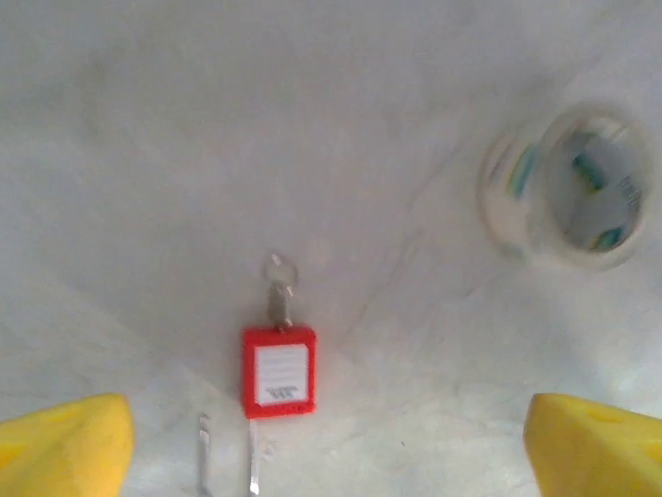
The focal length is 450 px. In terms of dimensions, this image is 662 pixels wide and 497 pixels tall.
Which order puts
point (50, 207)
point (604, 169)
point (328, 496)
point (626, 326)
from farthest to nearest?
point (626, 326), point (604, 169), point (328, 496), point (50, 207)

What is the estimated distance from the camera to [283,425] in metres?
0.259

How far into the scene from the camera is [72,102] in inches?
8.70

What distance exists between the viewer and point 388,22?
0.274 metres

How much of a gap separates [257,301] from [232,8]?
0.532 ft

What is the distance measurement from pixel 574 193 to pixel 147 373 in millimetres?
303

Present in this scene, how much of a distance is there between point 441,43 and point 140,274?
229mm

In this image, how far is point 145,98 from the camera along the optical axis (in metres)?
0.232

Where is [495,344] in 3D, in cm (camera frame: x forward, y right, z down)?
(30.5, 11.2, 6.5)

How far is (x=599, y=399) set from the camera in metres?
0.336

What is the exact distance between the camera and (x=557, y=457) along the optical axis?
0.083 meters

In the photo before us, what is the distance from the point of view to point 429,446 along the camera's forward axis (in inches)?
11.45

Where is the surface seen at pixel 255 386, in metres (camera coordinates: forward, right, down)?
(0.233, -0.040, 0.072)

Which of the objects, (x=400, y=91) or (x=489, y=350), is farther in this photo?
(x=489, y=350)

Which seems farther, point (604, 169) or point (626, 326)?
point (626, 326)

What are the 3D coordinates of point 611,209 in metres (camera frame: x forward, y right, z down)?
(0.298, 0.186, -0.026)

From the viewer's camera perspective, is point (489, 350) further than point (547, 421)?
Yes

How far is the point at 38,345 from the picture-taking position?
0.219 m

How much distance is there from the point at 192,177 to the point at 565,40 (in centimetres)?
27.6

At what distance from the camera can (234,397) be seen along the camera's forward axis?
0.819 feet

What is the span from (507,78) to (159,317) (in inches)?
10.53

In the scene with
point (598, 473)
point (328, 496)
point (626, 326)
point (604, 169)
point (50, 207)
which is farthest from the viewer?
point (626, 326)

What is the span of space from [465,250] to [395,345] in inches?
3.04
